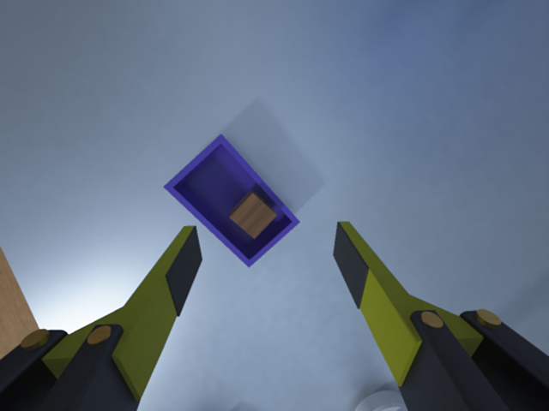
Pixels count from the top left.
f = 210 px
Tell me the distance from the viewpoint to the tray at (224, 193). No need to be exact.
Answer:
~22 centimeters
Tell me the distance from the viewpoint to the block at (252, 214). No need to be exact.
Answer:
~20 centimeters
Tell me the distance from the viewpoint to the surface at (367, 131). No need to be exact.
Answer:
~23 centimeters
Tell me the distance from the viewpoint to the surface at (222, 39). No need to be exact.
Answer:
~20 centimeters
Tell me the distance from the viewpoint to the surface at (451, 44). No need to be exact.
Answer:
~23 centimeters
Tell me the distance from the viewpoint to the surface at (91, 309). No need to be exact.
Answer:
~23 centimeters
